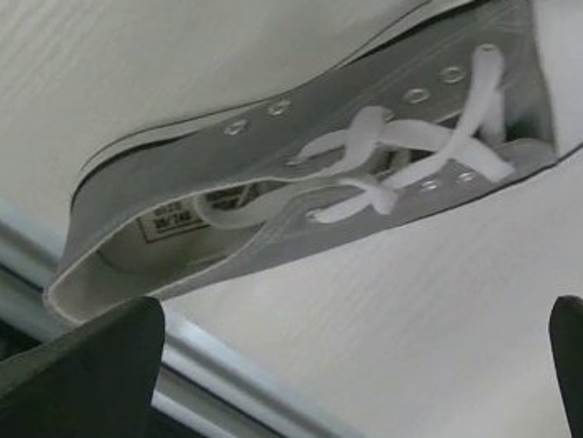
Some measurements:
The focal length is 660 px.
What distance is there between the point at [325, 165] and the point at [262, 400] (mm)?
roughly 180 millimeters
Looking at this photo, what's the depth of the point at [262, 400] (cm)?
The depth is 35 centimeters.
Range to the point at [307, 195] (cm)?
It's 23 centimeters away.
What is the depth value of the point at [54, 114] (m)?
Its depth is about 0.28 meters.
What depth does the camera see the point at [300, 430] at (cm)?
About 36 centimeters from the camera.
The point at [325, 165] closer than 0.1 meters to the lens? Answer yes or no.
No
